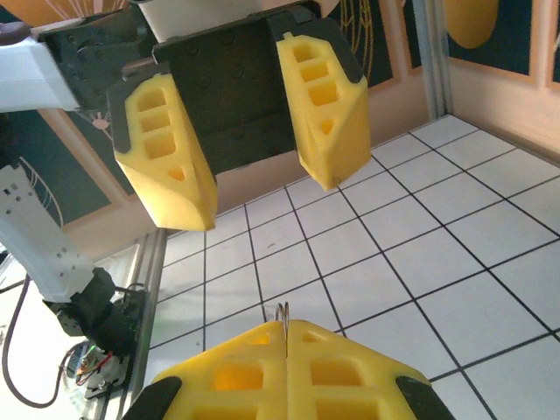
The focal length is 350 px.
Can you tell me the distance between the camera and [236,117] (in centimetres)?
17.2

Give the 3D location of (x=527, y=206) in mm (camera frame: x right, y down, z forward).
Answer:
(355, -11, 491)

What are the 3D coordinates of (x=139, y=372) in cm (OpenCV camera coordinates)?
(-21.1, 23.9, 51.6)

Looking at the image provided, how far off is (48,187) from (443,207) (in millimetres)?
798

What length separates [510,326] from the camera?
1.230 feet

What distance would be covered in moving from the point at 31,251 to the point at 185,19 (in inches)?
16.30

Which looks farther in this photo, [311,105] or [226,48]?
[226,48]

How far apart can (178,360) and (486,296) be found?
1.408ft

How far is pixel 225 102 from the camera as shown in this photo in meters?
0.17

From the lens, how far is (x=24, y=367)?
0.63 meters

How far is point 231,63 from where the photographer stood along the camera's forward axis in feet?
0.52

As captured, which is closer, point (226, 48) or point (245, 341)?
point (245, 341)

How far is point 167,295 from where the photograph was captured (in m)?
0.64

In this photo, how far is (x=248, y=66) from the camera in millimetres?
159

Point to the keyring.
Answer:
(282, 311)

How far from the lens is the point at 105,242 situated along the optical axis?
84.6 centimetres

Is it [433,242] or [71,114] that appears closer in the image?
[433,242]

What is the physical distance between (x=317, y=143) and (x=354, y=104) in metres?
0.02
